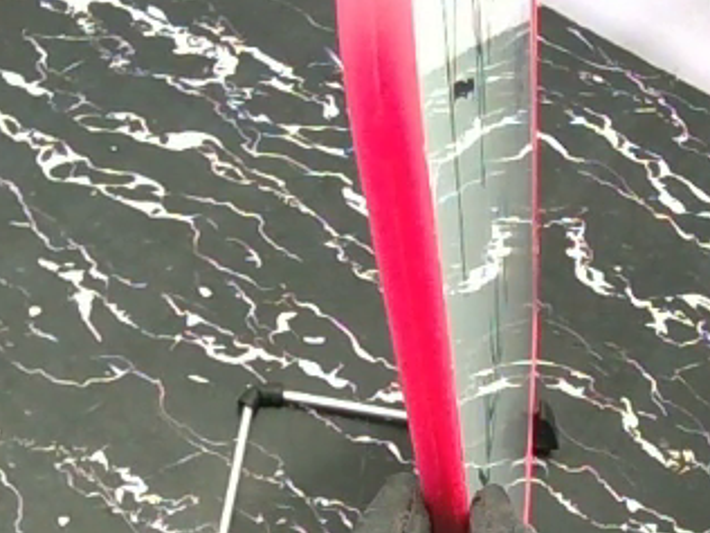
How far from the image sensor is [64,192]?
597 millimetres

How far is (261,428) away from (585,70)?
411 mm

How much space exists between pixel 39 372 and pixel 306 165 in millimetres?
219

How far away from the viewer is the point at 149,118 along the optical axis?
0.648 meters

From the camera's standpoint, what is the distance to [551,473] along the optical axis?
0.519 metres

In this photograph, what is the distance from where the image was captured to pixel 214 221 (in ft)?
1.971

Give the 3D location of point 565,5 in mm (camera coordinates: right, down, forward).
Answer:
(178, -216, 827)

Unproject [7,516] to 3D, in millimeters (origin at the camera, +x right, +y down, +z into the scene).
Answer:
(-161, 118, 463)

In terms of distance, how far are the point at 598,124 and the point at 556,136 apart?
0.040m

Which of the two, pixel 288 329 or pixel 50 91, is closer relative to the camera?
pixel 288 329

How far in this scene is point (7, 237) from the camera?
0.571 meters

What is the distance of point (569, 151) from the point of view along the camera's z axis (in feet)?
2.284

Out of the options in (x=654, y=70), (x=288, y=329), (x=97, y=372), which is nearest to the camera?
(x=97, y=372)

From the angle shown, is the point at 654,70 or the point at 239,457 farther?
the point at 654,70

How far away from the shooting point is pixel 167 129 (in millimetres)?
645

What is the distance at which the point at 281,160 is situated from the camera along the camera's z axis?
0.642 meters

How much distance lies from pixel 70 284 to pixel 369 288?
0.548 feet

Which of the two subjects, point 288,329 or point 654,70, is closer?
point 288,329

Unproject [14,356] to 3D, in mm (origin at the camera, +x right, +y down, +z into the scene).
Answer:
(-174, 48, 520)

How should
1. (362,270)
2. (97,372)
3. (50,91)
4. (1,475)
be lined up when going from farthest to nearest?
(50,91) → (362,270) → (97,372) → (1,475)

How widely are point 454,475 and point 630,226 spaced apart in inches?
22.17

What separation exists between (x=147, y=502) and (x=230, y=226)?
188mm

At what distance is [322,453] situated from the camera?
508 mm
